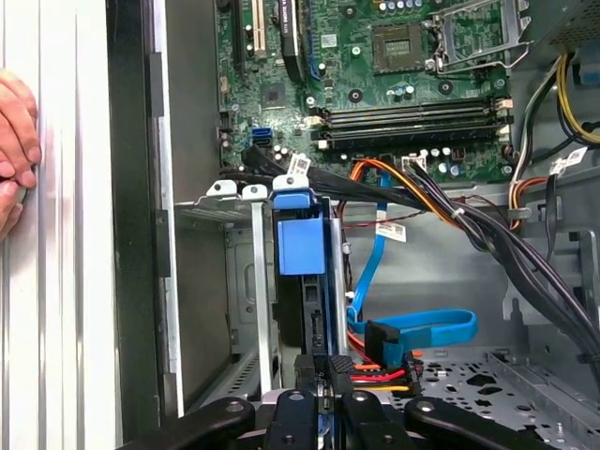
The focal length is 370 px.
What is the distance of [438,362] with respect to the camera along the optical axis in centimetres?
31.5

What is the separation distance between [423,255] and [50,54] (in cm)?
42.4

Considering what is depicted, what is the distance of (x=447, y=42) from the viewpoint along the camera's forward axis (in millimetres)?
311

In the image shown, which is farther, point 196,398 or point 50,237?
point 50,237

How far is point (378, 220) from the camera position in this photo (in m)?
0.26

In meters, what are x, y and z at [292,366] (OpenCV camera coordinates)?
(-0.003, 0.067, 0.184)

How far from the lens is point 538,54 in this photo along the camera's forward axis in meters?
0.29

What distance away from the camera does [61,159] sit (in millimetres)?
373

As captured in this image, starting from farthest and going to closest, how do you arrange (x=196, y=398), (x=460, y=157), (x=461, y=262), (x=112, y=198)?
(x=461, y=262) > (x=460, y=157) > (x=196, y=398) > (x=112, y=198)

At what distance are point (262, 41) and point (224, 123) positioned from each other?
0.08 metres

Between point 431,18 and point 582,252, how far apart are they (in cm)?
22.2

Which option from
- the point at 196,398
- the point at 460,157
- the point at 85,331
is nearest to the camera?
the point at 196,398

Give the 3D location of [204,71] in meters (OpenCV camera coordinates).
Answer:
(-0.076, -0.129, 0.301)

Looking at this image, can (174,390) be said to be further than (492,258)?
No

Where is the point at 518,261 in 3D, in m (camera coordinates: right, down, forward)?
(0.127, 0.018, 0.213)

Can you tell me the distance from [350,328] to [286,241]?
0.09m

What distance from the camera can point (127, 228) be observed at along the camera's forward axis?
0.564 feet

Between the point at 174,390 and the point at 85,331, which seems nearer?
the point at 174,390

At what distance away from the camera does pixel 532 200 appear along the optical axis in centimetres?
27.2

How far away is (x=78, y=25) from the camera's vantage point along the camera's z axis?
14.88 inches

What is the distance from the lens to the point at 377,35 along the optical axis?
32.0cm

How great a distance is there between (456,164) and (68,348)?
0.40 meters

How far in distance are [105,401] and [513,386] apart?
0.36 metres
